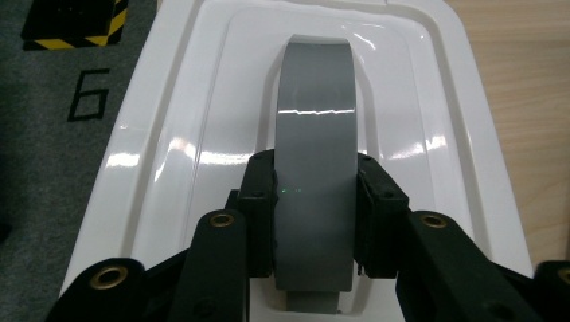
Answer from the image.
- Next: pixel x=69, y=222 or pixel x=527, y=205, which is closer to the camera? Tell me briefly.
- Pixel x=527, y=205, I think.
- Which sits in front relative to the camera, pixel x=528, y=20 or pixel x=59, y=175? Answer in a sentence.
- Pixel x=528, y=20 is the nearer one.
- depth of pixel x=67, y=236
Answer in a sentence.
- Pixel x=67, y=236 sits about 780 mm away.
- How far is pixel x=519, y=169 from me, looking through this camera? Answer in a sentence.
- Pixel x=519, y=169 sits about 193 mm away.
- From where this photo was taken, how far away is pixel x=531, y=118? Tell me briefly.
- Close to 209 mm.
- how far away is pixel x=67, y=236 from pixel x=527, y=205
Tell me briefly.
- ~966 mm
